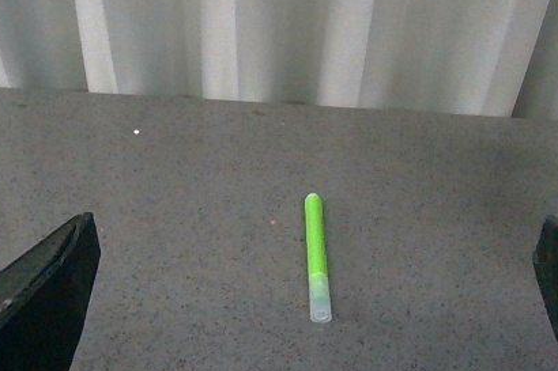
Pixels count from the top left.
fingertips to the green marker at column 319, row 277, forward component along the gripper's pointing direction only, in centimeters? Estimated 23.1 cm.
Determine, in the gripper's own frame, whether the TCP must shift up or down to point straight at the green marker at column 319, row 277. You'd move down.
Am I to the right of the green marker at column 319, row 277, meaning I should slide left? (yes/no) No
